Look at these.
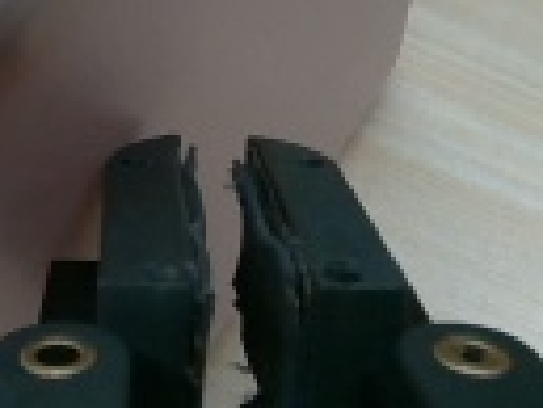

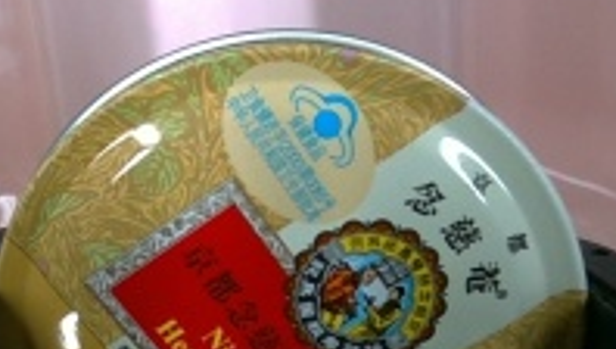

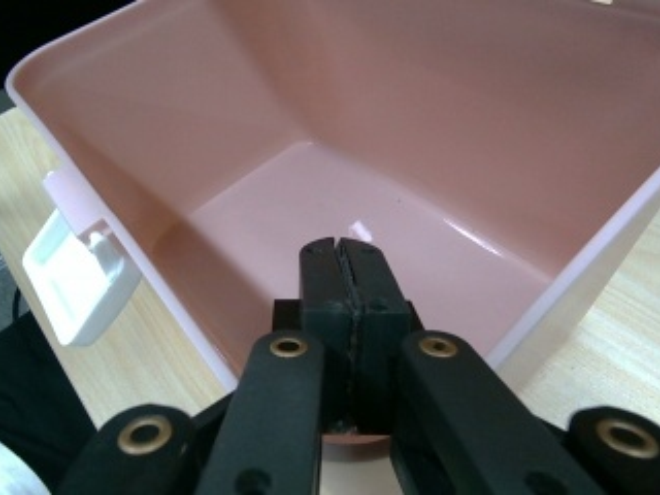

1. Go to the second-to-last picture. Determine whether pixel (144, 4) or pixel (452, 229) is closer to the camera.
Comparing how far pixel (144, 4) and pixel (452, 229) are from the camera, the nearer is pixel (452, 229).
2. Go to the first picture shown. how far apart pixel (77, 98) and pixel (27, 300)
Measured in 3D, the distance from pixel (77, 98) to pixel (27, 300) is 2.5cm.
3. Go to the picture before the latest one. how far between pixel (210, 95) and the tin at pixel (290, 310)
The distance from pixel (210, 95) to the tin at pixel (290, 310) is 2.3cm.
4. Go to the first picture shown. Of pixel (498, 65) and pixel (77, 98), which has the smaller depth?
Measured from the camera, the closer of pixel (498, 65) and pixel (77, 98) is pixel (77, 98).
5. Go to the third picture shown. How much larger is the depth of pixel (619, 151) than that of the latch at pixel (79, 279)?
The depth offset of pixel (619, 151) relative to the latch at pixel (79, 279) is 2.5cm.
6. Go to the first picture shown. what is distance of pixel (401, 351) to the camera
The distance from the camera to pixel (401, 351) is 7.6cm.
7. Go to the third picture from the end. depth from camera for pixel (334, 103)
The distance between the camera and pixel (334, 103) comes out to 18.5cm.
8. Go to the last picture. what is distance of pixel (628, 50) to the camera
Relative to the camera, pixel (628, 50) sits at a depth of 14.3cm.
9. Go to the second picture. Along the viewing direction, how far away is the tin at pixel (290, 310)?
Looking through the camera, the tin at pixel (290, 310) is about 7.0cm away.
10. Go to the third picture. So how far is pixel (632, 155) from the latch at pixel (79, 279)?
The distance of pixel (632, 155) from the latch at pixel (79, 279) is about 17.1cm.
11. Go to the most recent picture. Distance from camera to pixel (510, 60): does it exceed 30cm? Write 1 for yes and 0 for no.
0
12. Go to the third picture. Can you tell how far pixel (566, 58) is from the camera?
The scene depth at pixel (566, 58) is 15.4cm.
